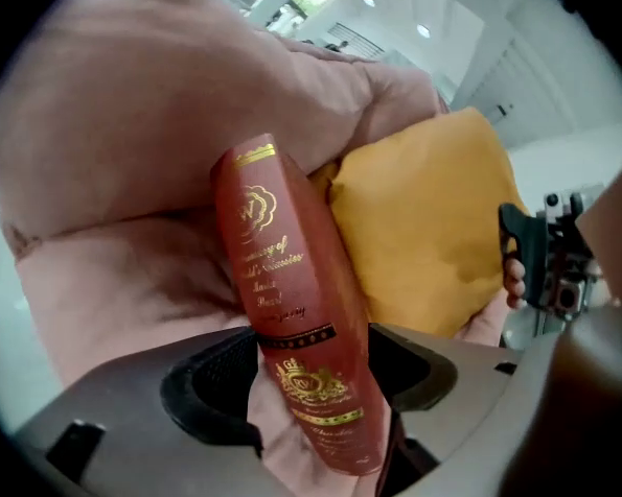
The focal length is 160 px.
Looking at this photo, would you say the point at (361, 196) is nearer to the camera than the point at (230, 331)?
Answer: no
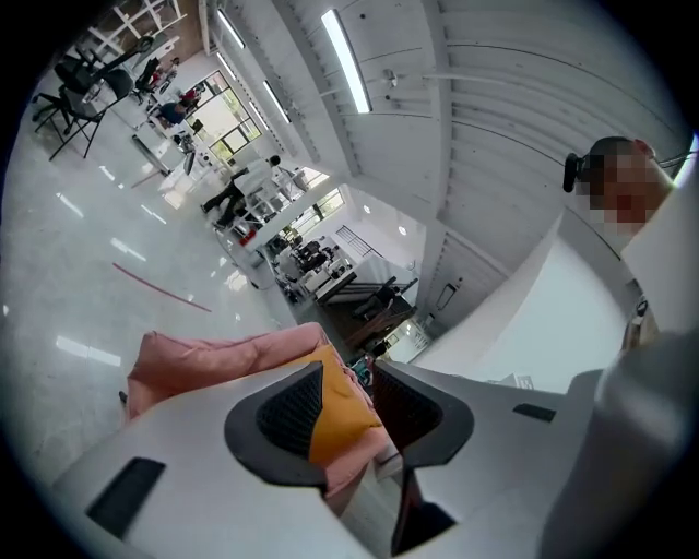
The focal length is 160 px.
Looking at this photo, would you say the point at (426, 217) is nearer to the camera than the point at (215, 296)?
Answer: no
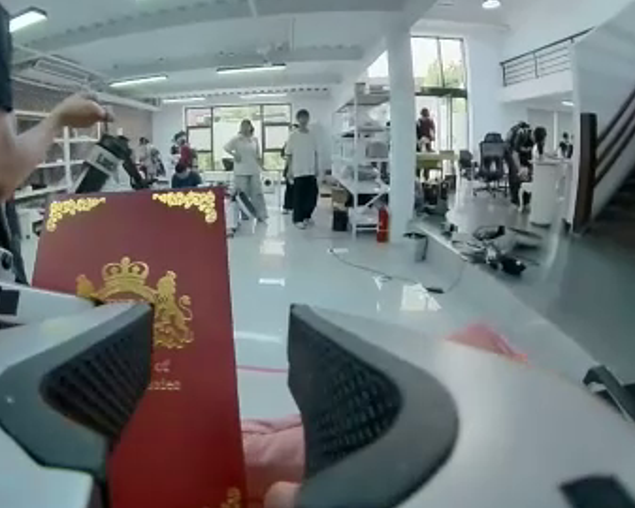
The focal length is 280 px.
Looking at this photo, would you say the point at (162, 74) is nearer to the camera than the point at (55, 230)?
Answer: no
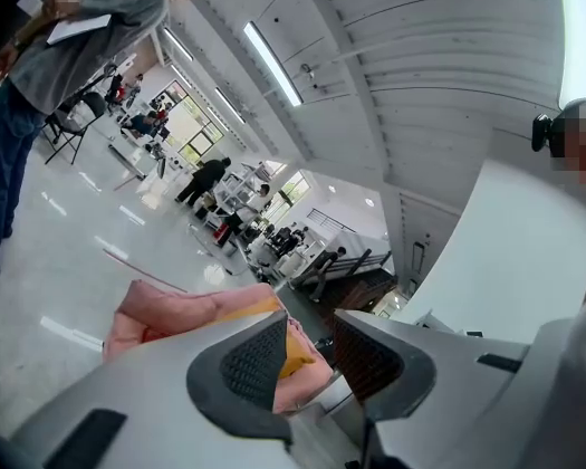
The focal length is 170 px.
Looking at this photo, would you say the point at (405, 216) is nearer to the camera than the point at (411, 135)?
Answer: no
